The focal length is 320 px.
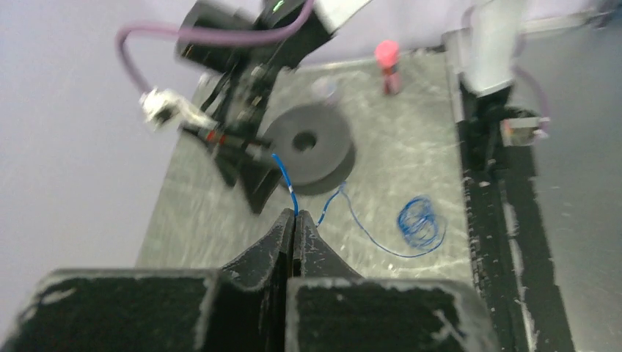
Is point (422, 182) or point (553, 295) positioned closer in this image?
point (553, 295)

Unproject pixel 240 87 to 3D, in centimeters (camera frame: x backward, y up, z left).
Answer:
(-38.1, 10.9, 8.3)

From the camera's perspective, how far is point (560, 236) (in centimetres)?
51.3

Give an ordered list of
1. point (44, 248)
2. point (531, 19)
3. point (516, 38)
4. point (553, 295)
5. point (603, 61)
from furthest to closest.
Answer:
point (531, 19) > point (603, 61) > point (44, 248) > point (553, 295) > point (516, 38)

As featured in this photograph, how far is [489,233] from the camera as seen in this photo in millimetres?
547

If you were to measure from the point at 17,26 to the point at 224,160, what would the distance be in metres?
0.506

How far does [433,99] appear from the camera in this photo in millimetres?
709

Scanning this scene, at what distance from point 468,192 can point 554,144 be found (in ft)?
0.597

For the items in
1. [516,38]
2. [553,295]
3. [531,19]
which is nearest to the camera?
[516,38]

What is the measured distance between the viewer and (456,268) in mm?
538

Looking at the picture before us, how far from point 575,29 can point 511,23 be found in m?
0.443

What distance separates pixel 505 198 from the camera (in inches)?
22.22

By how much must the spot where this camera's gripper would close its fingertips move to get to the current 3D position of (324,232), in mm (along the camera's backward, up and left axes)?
(-484, -90, -35)

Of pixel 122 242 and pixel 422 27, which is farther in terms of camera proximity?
pixel 422 27

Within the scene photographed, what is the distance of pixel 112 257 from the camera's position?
68.2 cm

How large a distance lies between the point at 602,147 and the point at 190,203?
0.844 meters

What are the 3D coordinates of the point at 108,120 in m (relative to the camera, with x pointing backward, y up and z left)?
(-0.692, 0.126, 0.444)

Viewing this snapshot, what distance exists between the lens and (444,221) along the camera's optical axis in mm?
579

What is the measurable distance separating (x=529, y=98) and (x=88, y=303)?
0.792 m

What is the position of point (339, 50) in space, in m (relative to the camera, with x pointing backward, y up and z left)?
(-0.854, 0.343, -0.078)

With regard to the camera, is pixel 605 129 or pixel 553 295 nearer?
pixel 553 295

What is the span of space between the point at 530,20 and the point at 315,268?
0.906 m

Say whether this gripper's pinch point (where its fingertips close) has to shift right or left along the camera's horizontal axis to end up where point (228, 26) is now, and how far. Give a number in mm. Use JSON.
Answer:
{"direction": "left", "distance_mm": 81}

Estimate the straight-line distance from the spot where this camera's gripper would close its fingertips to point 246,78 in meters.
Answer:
0.275

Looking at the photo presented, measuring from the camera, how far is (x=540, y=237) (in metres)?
0.520

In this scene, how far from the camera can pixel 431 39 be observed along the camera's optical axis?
0.806 m

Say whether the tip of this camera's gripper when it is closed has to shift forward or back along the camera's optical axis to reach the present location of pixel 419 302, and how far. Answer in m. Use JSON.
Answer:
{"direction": "back", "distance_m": 0.117}
